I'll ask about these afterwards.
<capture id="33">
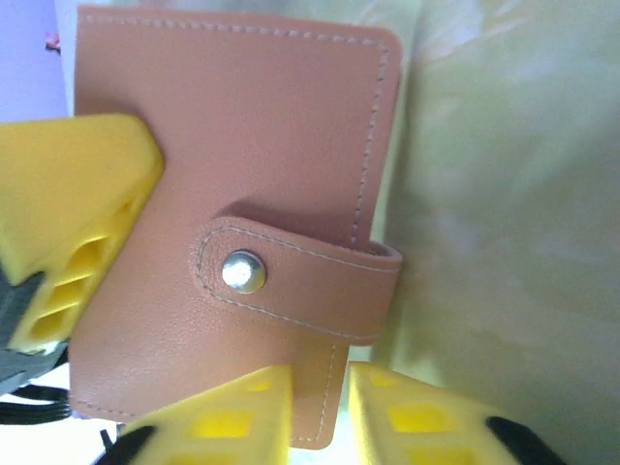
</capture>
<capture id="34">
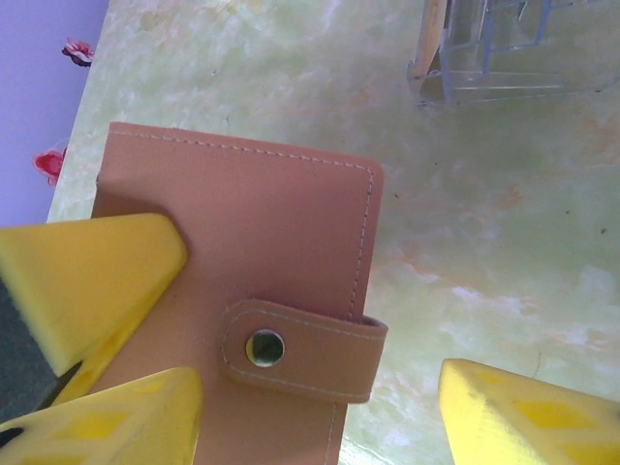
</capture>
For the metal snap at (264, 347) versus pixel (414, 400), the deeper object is pixel (414, 400).
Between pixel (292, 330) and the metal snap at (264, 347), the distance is 0.3 inches.
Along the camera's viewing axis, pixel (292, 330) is 3.8 inches out.
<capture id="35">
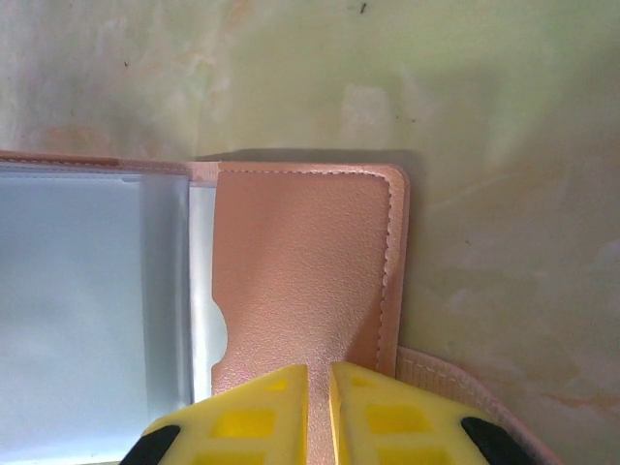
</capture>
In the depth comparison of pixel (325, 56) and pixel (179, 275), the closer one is pixel (325, 56).
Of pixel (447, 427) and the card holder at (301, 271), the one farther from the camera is the card holder at (301, 271).
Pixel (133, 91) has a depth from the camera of 5.8 inches.
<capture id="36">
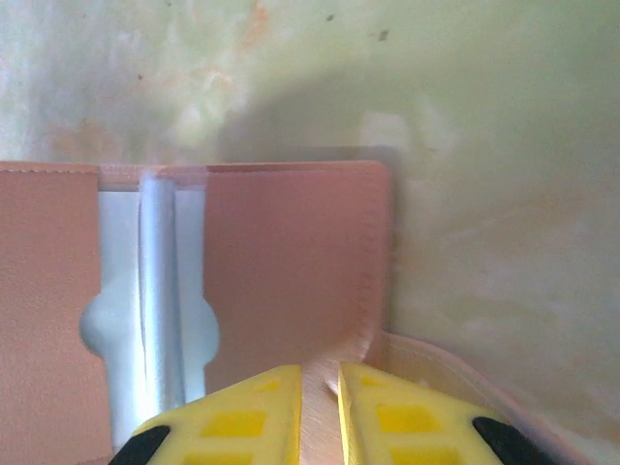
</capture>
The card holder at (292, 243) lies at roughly 3.9 inches from the camera.
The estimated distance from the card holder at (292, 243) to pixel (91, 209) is 2.4 inches.
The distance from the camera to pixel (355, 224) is 3.6 inches.
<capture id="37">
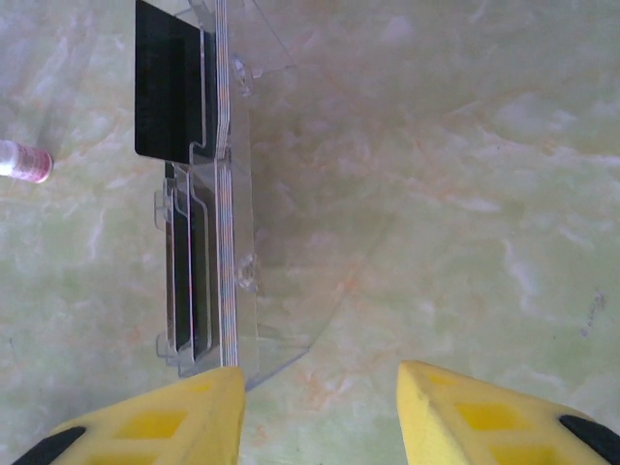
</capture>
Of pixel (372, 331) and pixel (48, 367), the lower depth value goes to pixel (372, 331).
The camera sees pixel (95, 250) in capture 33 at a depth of 3.4 inches.
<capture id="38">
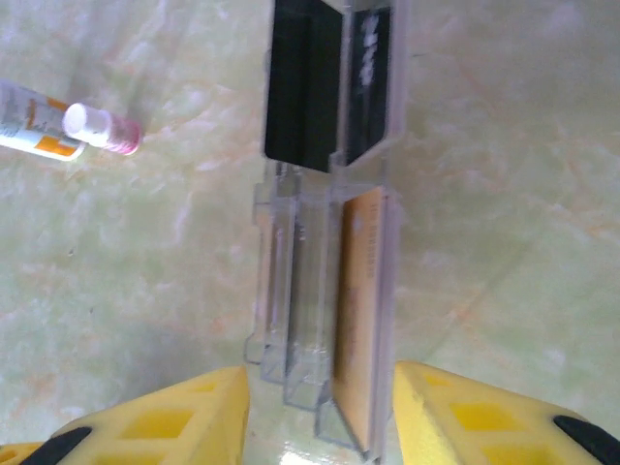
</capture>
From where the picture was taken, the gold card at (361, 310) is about 5.3 inches away.
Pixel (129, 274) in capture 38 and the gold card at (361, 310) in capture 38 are 9.8 inches apart.
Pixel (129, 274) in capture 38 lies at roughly 12.5 inches from the camera.
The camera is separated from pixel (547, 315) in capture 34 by 7.2 inches.
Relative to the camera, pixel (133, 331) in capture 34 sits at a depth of 3.8 inches.
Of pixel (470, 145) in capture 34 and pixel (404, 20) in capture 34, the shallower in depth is pixel (470, 145) in capture 34.
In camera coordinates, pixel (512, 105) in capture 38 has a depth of 8.4 inches.
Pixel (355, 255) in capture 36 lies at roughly 3.6 inches from the camera.
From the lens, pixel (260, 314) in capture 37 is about 10.3 inches away.
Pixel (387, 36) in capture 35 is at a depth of 3.3 inches.
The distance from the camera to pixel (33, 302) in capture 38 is 14.2 inches.
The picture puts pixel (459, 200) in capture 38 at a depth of 8.7 inches.
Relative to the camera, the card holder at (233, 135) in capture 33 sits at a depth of 3.2 inches.
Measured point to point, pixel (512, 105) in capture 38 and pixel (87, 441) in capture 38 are 9.4 inches apart.
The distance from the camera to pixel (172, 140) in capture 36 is 5.5 inches.
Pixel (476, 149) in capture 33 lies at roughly 2.8 inches from the camera.
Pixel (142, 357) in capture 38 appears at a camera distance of 12.0 inches.
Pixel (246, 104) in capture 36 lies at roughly 4.6 inches from the camera.
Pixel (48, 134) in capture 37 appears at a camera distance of 13.2 inches.
